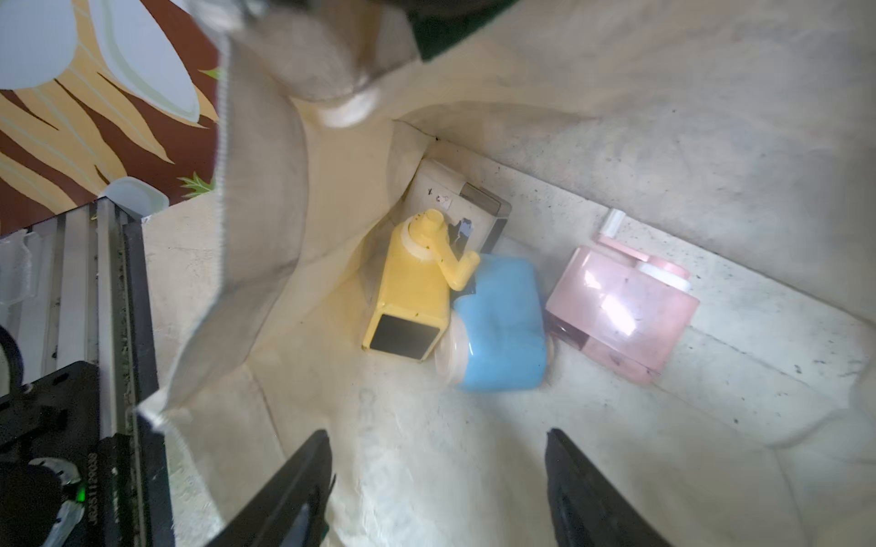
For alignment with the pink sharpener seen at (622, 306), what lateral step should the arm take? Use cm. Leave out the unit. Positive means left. -11.9
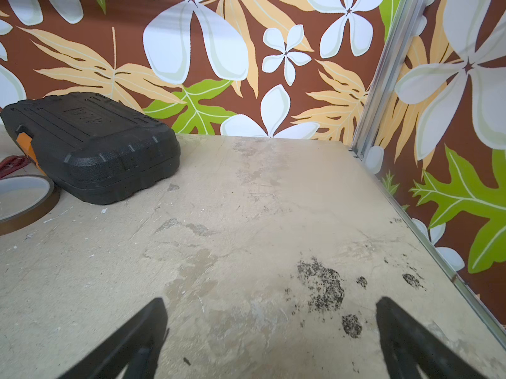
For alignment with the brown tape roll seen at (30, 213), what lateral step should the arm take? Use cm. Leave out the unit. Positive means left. 27.0
